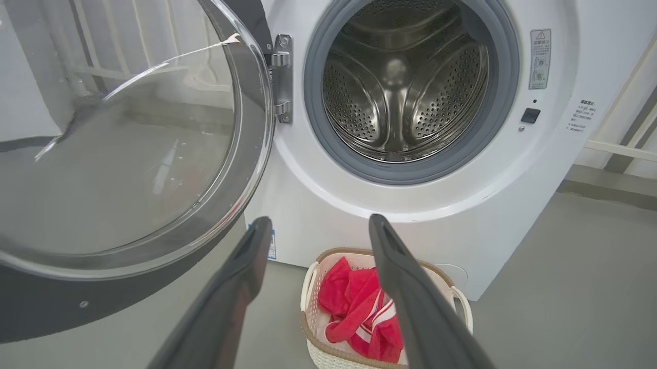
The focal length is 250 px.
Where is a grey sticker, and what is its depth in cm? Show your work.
Location: (540, 58)
Edge pixels: (539, 89), (541, 29)
Size in the image = sqrt((541 - 539)**2 + (89 - 29)**2) = 60 px
Physical size ~ 8.0 cm
Distance from the camera = focal length * physical size / size in the image = 250 * 8.0 / 60 = 33.3 cm
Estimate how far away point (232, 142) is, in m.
0.325
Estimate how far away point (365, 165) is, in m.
0.478
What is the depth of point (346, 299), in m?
0.479
